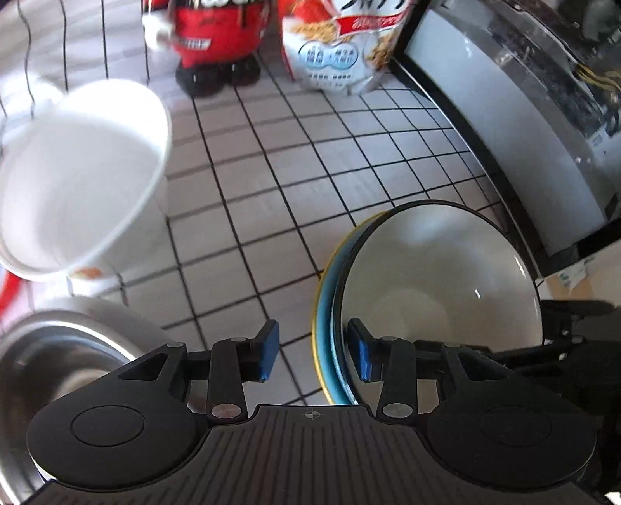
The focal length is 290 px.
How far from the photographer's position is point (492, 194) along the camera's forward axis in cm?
31.1

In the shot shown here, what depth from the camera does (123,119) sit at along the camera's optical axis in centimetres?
16.4

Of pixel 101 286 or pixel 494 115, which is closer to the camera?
pixel 101 286

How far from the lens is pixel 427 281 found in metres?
0.171

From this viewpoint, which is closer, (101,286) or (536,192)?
(101,286)

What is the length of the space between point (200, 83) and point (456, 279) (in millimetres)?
294

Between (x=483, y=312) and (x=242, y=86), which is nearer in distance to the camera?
(x=483, y=312)

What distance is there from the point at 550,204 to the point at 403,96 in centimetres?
23.5

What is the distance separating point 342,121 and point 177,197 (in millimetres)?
188

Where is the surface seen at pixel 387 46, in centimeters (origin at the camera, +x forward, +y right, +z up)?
(25.7, 8.5, 23.5)

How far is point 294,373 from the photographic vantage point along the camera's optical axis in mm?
191

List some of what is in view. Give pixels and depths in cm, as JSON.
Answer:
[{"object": "white tiled counter", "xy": [311, 163], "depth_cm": 25.7}, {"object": "white-tiled desk", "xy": [280, 175], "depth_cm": 24.4}]

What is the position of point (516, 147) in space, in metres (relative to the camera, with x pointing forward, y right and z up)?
(0.244, 0.224, 0.119)

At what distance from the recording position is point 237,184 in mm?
232

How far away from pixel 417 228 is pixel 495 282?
0.070m

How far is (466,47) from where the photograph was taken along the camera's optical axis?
24.2 centimetres

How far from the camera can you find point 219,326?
19.0cm

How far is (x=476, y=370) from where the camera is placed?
7.6 cm
